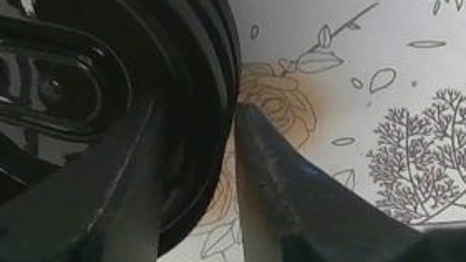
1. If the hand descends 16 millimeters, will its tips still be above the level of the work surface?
Yes.
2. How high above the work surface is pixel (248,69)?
0 millimeters.
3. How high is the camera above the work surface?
152 millimeters.
